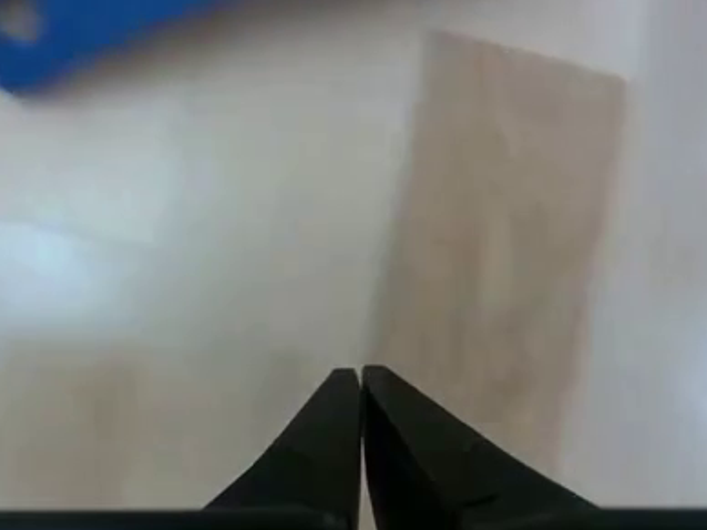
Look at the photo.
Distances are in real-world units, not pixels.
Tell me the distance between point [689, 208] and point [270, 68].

roughly 97 mm

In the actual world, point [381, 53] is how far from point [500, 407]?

roughly 79 mm

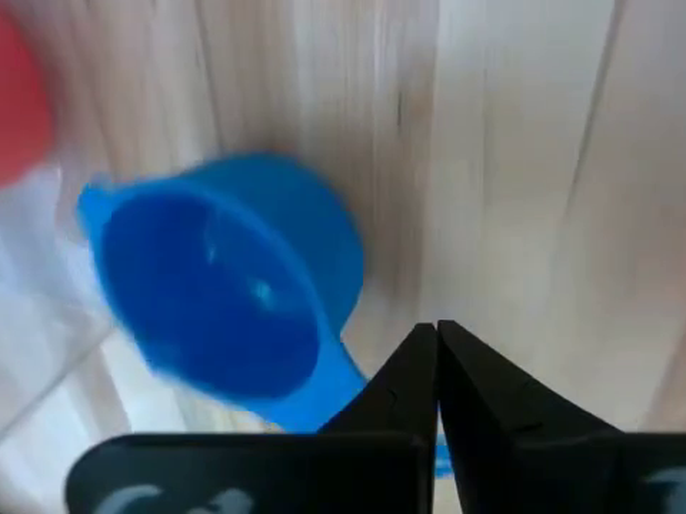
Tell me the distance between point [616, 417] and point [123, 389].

roughly 258 mm

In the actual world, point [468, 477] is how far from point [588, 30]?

roughly 110 mm

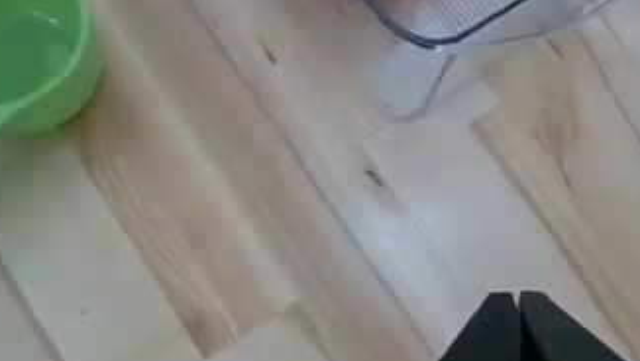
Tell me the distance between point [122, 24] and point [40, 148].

roughly 67 mm

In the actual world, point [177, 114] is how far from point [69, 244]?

roughly 71 mm

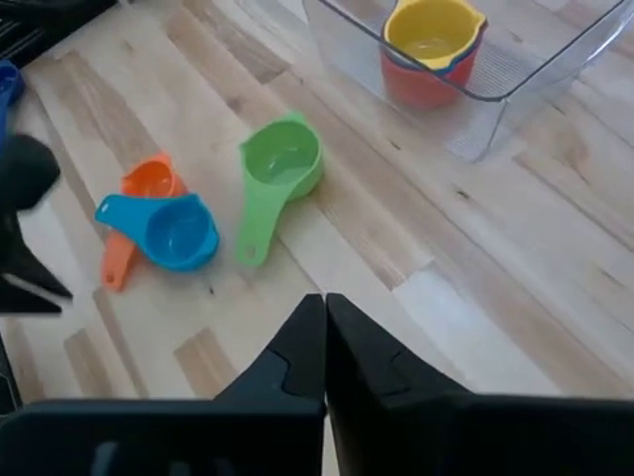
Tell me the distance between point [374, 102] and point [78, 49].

roughly 416 mm

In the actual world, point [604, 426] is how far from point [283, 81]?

roughly 473 mm

